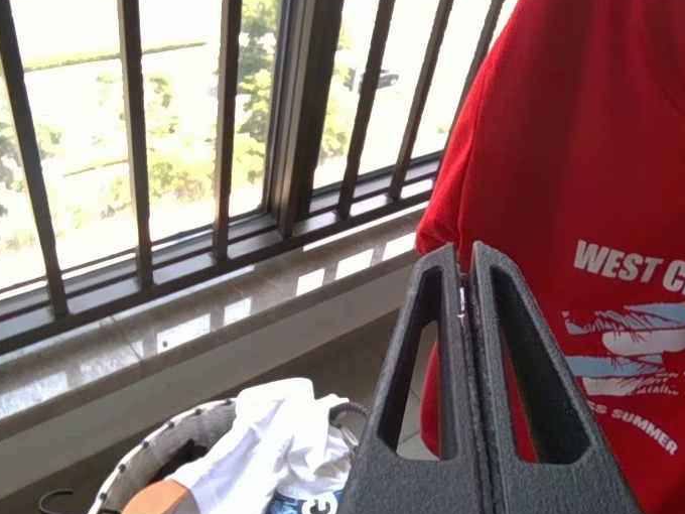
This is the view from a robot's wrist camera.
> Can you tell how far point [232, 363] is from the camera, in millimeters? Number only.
1454
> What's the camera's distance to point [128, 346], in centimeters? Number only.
130.0
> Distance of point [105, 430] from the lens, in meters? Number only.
1.315
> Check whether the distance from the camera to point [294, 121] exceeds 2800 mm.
no
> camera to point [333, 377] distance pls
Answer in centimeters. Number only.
153.8
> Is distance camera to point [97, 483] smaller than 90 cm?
no
